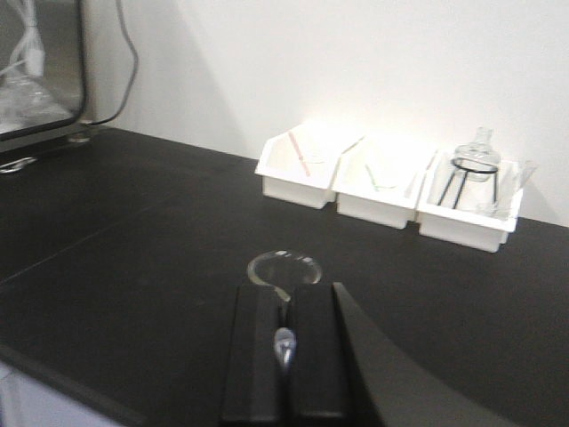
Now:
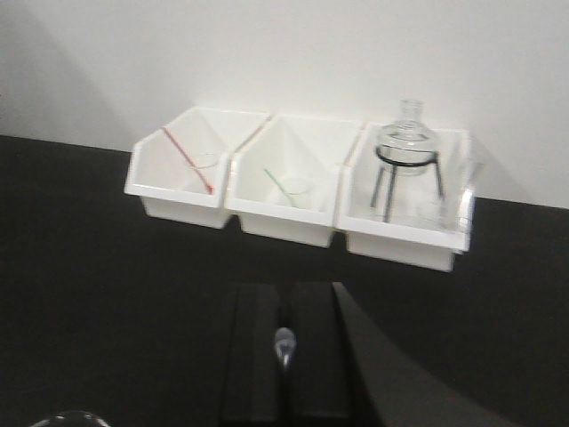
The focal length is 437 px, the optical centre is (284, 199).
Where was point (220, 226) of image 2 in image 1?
[320, 207]
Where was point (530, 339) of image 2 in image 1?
[556, 295]
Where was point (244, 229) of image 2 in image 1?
[338, 211]
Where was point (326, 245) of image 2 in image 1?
[402, 227]
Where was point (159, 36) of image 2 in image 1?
[286, 69]
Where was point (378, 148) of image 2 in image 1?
[453, 159]
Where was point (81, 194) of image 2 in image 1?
[210, 175]
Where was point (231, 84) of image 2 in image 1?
[334, 110]
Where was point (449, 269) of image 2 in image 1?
[495, 251]
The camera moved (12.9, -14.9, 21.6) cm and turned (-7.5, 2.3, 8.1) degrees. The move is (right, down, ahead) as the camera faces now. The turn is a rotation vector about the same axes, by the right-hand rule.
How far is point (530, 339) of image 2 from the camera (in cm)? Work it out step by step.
In image 1: (556, 295)
Lens distortion: small
Corrected for the turn = (556, 295) rotated by (7.5, -2.3, -8.1) degrees = (535, 199)
Shift in y = 199 − 339 = -140 px
Pixels from centre = 199 − 199 = 0 px
Depth = (focal length × move down − pixels from centre × move ahead) / shift = (437 × (-14.9) − 0 × 21.6) / (-140) = (-6511.3 − 0) / (-140) = -6511.3 / (-140) = 46.5 cm
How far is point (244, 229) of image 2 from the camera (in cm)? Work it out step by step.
In image 1: (338, 211)
Lens distortion: small
Corrected for the turn = (338, 211) rotated by (7.5, -2.3, -8.1) degrees = (318, 147)
Shift in y = 147 − 229 = -82 px
Pixels from centre = 147 − 199 = -52 px
Depth = (focal length × move down − pixels from centre × move ahead) / shift = (437 × (-14.9) − (-52) × 21.6) / (-82) = (-6511.3 − (-1123.2)) / (-82) = -5388.1 / (-82) = 65.7 cm
